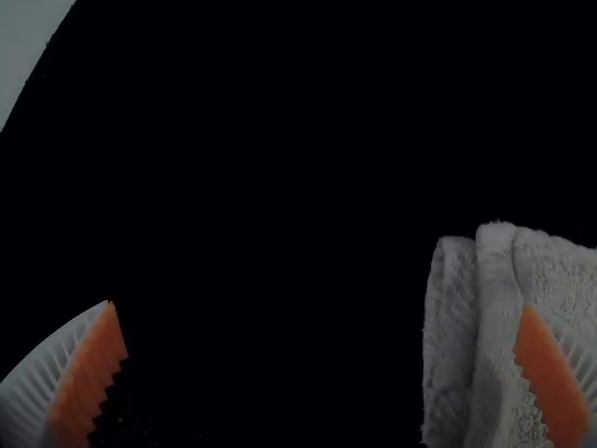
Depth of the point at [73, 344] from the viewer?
8.3 centimeters.
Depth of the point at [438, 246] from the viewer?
19.4 centimeters.
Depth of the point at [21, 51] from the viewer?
29.1 centimeters.
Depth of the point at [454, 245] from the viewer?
19.0 centimeters.
